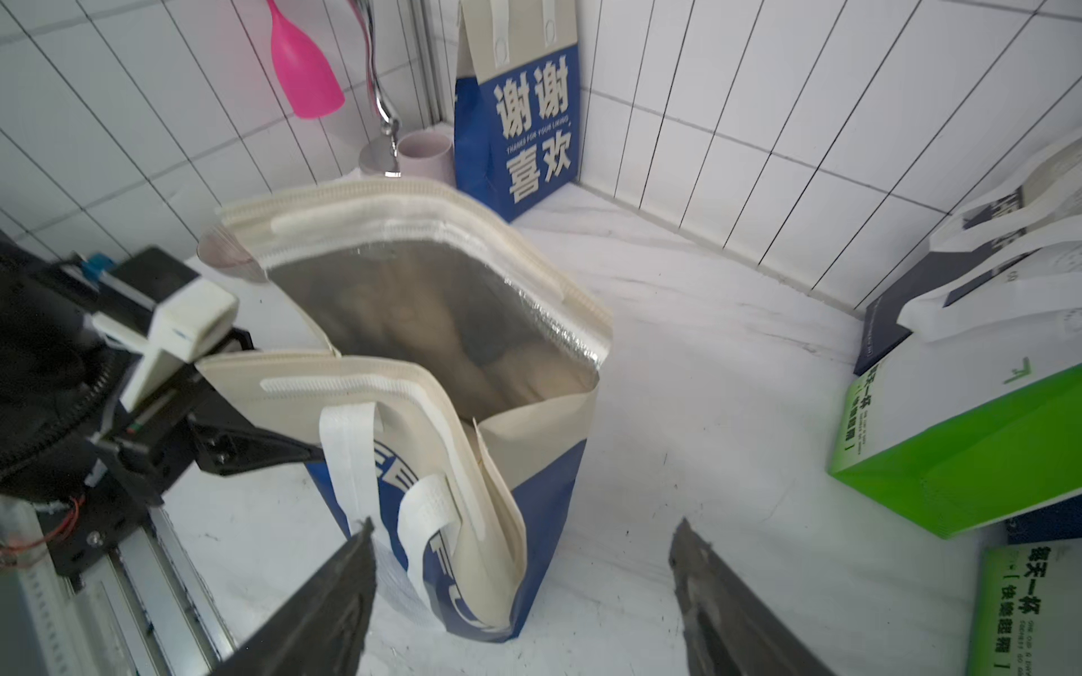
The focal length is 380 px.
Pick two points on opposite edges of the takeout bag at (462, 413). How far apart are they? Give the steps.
Real size ≈ 18.0 cm
Opposite edges: (239, 353), (584, 446)
Size in the image = √((584 − 239)² + (446 − 353)²) = 357 px
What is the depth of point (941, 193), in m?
0.411
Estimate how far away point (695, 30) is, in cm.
47.2
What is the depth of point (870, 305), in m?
0.492
